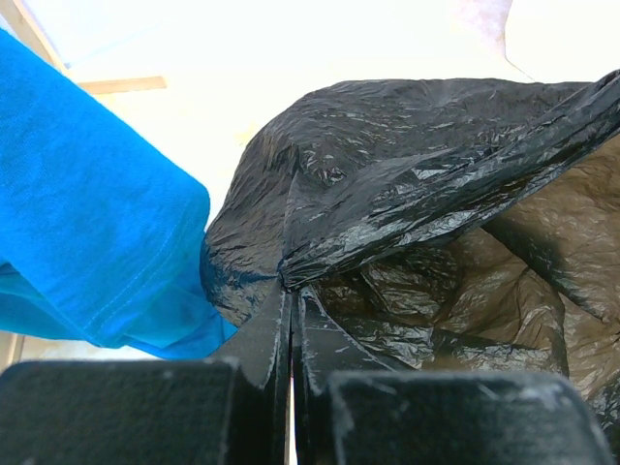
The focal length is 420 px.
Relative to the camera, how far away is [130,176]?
163 mm

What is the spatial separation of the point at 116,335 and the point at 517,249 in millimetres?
204

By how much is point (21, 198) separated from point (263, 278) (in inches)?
3.29

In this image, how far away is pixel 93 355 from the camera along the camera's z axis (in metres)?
0.408

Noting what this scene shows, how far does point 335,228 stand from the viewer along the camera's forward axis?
0.424 ft

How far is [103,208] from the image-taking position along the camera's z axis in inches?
6.02

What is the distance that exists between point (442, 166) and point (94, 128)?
11.8 centimetres

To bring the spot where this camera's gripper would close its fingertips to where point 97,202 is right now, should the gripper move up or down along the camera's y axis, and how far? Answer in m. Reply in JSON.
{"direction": "up", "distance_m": 0.030}

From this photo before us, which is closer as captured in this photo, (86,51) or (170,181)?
(170,181)

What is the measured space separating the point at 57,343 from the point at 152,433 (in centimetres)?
46.7

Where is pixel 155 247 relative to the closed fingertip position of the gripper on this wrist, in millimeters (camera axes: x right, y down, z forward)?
(-62, -13, 32)

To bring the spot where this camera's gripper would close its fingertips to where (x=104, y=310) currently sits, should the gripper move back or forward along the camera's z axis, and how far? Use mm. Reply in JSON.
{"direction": "forward", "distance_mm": 21}

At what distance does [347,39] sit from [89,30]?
380 millimetres

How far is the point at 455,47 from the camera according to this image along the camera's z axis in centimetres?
59.2

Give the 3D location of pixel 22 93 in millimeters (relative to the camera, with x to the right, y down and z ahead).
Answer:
(-84, -41, 118)

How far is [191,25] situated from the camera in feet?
2.033

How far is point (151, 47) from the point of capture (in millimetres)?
600

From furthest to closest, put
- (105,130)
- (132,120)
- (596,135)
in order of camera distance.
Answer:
(132,120), (105,130), (596,135)

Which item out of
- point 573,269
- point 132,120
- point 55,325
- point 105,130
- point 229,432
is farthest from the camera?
point 132,120

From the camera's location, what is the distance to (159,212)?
180 millimetres

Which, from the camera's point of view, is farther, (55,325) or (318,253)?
(55,325)

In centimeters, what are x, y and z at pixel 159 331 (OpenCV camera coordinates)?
(-7.9, 5.2, 21.6)

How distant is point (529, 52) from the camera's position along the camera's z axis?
0.568m

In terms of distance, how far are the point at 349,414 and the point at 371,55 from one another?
0.618m

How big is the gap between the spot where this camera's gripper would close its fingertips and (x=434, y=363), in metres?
0.085

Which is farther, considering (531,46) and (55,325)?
(531,46)

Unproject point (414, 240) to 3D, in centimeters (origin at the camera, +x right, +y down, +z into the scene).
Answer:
(3.1, 0.2, 12.8)
